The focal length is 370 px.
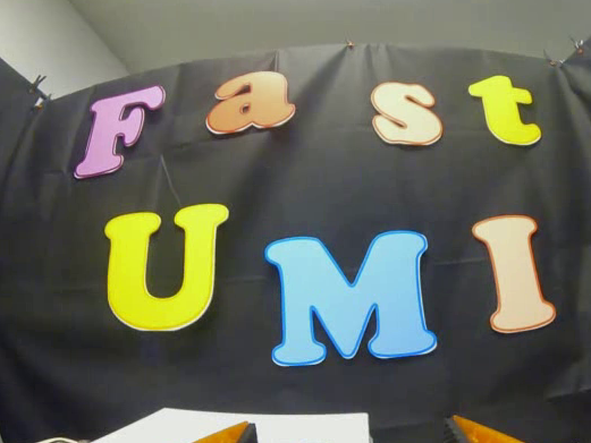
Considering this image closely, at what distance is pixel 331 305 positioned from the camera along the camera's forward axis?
0.710 metres

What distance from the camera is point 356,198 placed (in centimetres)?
78.9

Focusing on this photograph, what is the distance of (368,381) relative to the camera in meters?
0.643

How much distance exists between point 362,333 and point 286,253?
0.246 meters

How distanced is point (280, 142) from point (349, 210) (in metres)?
0.260

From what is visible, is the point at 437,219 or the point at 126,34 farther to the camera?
the point at 126,34

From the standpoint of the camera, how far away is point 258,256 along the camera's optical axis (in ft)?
2.503

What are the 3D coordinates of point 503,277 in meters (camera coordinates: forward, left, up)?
(0.682, -0.447, -0.126)

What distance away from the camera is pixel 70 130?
98.7cm

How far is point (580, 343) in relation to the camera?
0.580 meters

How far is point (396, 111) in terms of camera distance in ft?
2.843

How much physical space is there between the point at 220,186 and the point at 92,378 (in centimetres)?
60.8

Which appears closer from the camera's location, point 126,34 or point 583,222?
point 583,222

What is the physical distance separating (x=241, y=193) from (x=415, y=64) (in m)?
0.655

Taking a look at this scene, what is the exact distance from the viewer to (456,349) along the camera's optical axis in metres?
0.642

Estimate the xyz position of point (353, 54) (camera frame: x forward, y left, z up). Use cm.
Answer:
(97.0, -15.0, 57.0)

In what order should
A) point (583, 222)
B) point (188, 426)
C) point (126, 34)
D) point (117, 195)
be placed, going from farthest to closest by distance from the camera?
point (126, 34) > point (117, 195) > point (583, 222) > point (188, 426)

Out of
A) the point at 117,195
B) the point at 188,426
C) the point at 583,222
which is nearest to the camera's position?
the point at 188,426

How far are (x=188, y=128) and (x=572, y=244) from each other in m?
1.015

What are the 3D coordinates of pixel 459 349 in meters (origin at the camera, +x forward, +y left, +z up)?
(0.641, -0.334, -0.293)

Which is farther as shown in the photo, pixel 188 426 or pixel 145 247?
pixel 145 247

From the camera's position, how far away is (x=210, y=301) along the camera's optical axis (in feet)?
2.412

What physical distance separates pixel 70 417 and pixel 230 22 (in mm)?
2447
